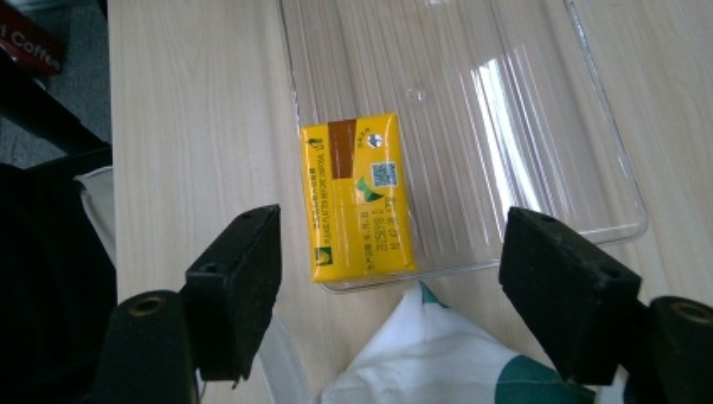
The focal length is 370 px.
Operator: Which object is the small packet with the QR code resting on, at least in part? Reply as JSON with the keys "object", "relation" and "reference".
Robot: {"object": "yellow packet", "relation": "on", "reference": "clear plastic tray"}
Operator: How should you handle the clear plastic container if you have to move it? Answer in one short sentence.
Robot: Grip it gently by its rim and keep it level, as thin clear plastic can crack and anything on it could slide off.
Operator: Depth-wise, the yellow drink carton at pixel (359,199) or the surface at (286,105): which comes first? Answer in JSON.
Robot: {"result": "yellow drink carton at pixel (359,199)"}
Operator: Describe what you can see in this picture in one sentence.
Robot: Between two black gripper fingers, a yellow carton with printed text lies at the edge of a clear plastic tray on a pale wood-grain table, with a crumpled white and green cloth or bag-like item in front of it.
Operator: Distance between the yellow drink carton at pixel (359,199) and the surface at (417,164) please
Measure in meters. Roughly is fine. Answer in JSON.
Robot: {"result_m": 0.13}
